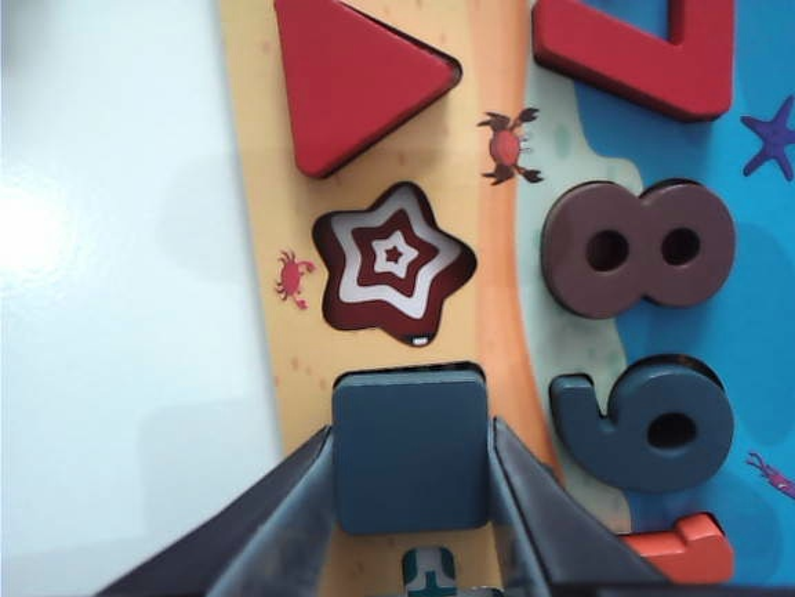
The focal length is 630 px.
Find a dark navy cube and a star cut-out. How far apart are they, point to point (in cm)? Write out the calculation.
Dark navy cube: pixel (409, 431), depth ~ 12.8 cm
Star cut-out: pixel (373, 290), depth ~ 13.9 cm
Offset across the image ~ 3.1 cm
Depth offset = 13.9 - 12.8 = 1.1 cm
Distance = sqrt(offset across the image**2 + depth offset**2) = sqrt(3.1**2 + 1.1**2) = 3.3 cm
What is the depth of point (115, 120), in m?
0.125
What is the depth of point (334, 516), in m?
0.128
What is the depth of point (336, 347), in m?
0.138
